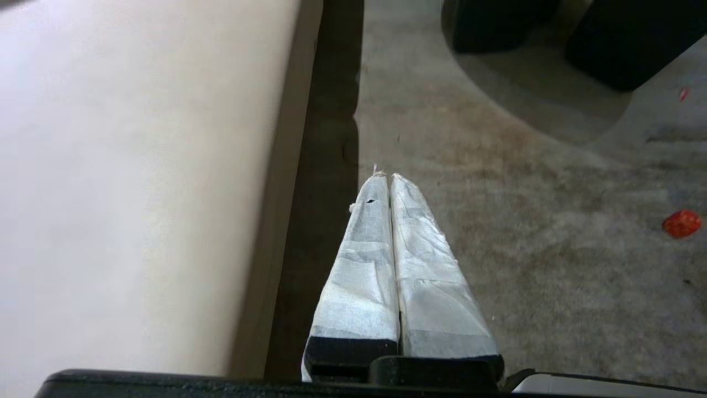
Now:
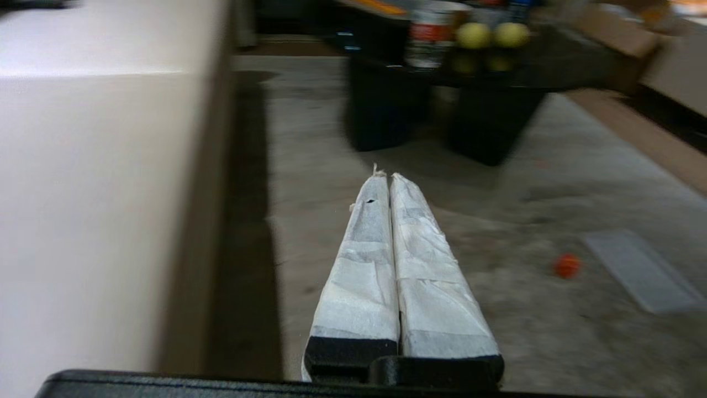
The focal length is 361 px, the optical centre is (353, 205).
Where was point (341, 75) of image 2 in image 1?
out of view
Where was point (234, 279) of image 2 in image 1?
[314, 175]
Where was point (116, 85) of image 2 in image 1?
out of view
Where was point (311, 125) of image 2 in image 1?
[410, 15]
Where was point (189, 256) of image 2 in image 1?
[285, 152]
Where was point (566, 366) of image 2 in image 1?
[648, 328]
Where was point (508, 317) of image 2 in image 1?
[594, 265]
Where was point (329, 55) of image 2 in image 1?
out of view
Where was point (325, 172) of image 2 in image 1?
[419, 74]
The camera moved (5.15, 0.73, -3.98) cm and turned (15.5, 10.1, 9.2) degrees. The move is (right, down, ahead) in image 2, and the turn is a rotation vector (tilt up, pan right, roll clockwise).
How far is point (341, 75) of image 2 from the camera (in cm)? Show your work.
In image 1: out of view, so can't triangulate
Estimated depth: about 179.3 cm
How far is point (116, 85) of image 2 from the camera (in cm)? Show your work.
In image 1: out of view, so can't triangulate
Estimated depth: about 67.0 cm
